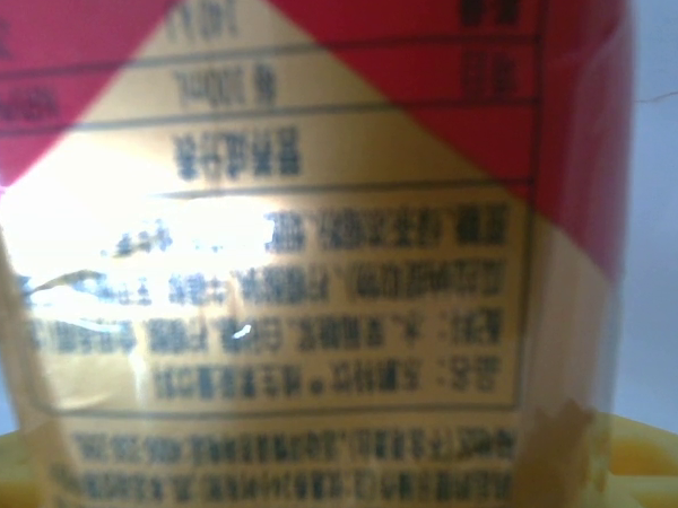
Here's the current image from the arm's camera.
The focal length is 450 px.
Between the surface at [622, 401] and the surface at [228, 466], the one that comes first in depth is the surface at [228, 466].
In the depth comparison of the surface at [486, 270] and the surface at [644, 173], the closer one is the surface at [486, 270].
Comparing how far the surface at [665, 101] and the surface at [290, 0] are from the camera, the nearer is the surface at [290, 0].
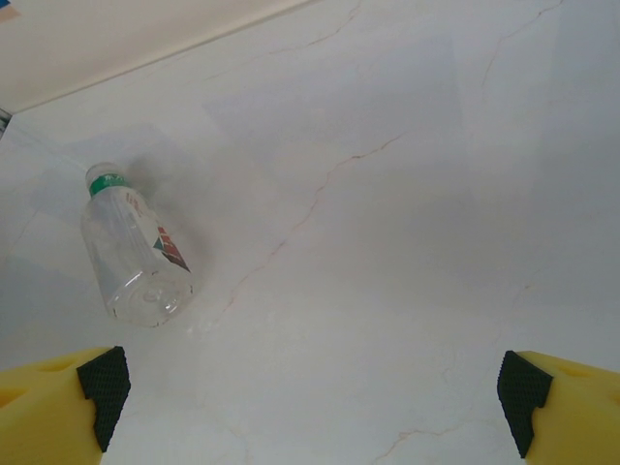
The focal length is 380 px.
Between the surface at [297, 423] and the surface at [73, 255], the one that comes first in depth is the surface at [297, 423].
In the depth comparison of the surface at [63, 399] and the surface at [345, 358], the closer one is the surface at [63, 399].
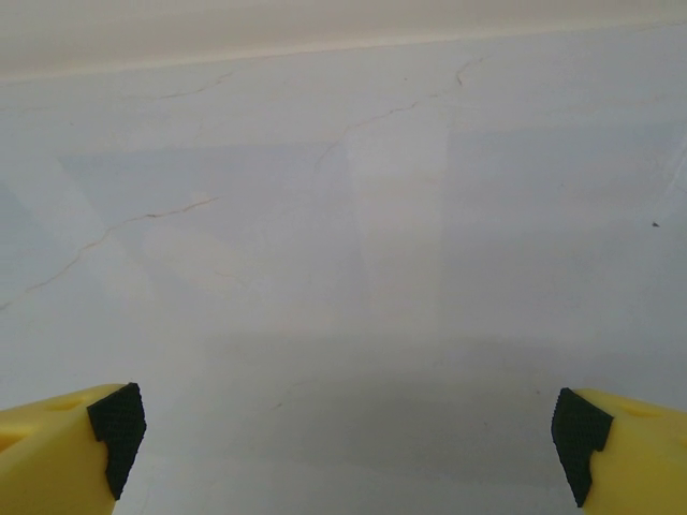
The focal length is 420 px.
Between the surface at [103, 442] and the surface at [495, 241], the one that comes first in depth is the surface at [103, 442].
In the depth comparison of the surface at [97, 334] and the surface at [127, 468], the closer one is the surface at [127, 468].
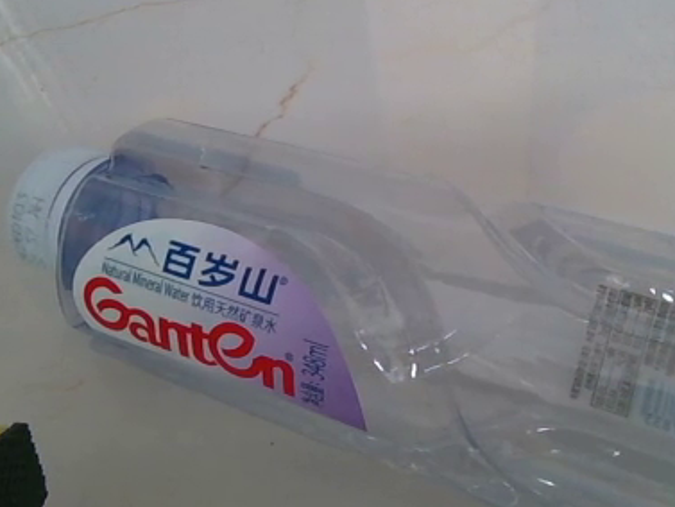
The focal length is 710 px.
Between the surface at [188, 292] and the surface at [511, 246], the one that comes first in depth is the surface at [188, 292].
In the depth comparison of the surface at [491, 450] and the surface at [615, 199], the closer one is the surface at [491, 450].
